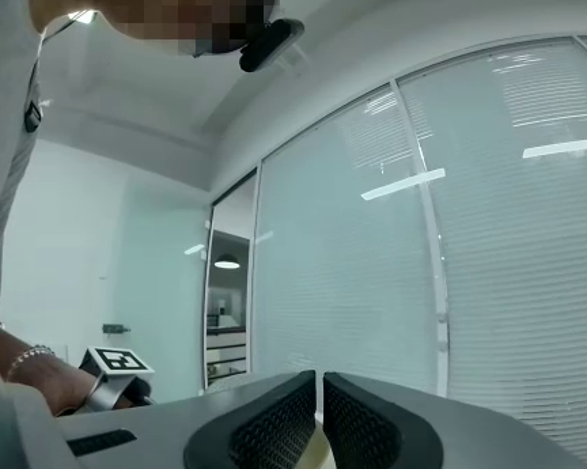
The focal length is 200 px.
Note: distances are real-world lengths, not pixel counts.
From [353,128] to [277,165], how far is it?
59.5 cm

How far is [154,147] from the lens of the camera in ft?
6.52

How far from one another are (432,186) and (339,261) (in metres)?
0.49

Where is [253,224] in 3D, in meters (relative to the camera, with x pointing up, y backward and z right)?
(0.069, -1.452, -0.282)

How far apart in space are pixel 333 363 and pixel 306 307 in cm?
29.1

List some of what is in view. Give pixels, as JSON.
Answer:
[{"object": "cream dish", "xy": [302, 468]}]

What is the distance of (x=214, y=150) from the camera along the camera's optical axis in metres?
2.55

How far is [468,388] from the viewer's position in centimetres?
37.9

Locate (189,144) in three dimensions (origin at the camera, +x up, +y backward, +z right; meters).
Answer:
(1.084, -2.310, -1.236)

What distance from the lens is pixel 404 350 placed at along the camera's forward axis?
1.889 ft

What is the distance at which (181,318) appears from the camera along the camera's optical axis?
1.67 m

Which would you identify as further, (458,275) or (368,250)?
(368,250)

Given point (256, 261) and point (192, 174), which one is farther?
point (192, 174)

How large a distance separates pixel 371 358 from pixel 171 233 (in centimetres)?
196.3

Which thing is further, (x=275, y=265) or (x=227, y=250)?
(x=227, y=250)

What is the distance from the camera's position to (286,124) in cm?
155.3

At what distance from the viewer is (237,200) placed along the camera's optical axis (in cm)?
202.5

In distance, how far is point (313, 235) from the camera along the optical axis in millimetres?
1033
